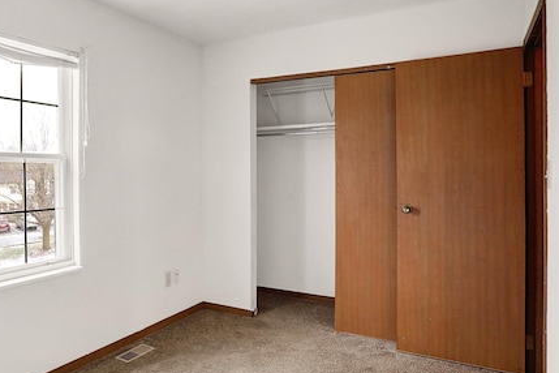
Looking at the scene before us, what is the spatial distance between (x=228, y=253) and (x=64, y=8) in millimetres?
2485

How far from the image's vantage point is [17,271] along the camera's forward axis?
2633mm

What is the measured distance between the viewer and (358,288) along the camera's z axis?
372cm

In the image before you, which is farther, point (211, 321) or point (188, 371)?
point (211, 321)

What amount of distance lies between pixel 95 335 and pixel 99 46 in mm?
2083

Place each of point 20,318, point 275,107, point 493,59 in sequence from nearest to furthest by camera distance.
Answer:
point 20,318, point 493,59, point 275,107

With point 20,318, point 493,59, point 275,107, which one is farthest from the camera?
point 275,107

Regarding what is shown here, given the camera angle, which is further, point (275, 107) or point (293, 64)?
point (275, 107)

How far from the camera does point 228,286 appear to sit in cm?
425

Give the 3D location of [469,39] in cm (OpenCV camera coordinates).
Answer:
(135, -105, 336)

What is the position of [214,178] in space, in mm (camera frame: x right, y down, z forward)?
(-636, -83, 4292)

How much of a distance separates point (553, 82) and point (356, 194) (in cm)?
176

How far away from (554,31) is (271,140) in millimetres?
3093

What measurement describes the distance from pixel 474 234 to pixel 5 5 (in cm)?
331

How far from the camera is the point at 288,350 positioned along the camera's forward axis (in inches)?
134

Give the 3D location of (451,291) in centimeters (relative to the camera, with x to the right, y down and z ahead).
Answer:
(118, 72, 326)

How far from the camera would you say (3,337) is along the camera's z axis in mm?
2460

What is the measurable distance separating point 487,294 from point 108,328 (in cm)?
267

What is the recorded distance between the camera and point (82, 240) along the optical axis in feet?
9.83

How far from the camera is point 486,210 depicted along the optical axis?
125 inches

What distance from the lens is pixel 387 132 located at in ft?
11.8

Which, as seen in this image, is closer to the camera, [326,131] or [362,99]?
[362,99]

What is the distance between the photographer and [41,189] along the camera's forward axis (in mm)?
2825
